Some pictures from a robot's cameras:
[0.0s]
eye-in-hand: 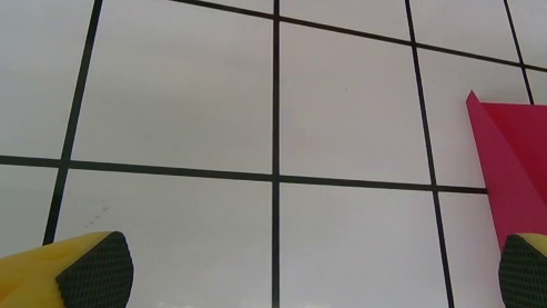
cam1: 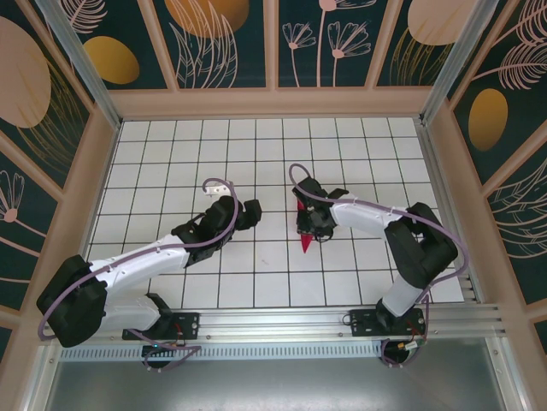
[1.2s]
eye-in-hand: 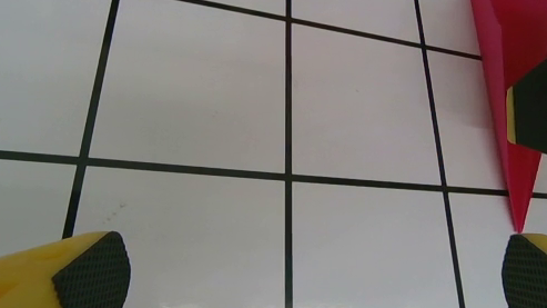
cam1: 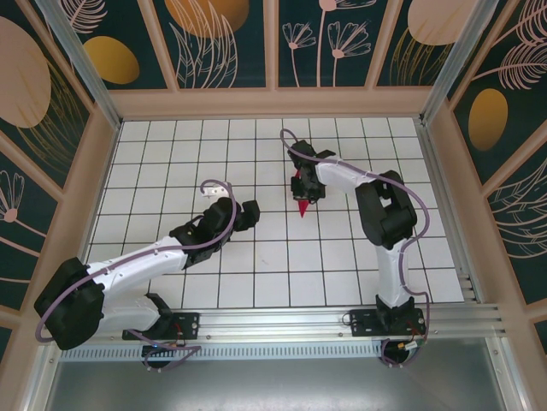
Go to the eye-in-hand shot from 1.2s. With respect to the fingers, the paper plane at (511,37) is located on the right.
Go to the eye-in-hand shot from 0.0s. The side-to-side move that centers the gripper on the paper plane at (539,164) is 15 centimeters to the right.
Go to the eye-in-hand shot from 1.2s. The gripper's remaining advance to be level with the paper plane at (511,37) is 23 centimeters.
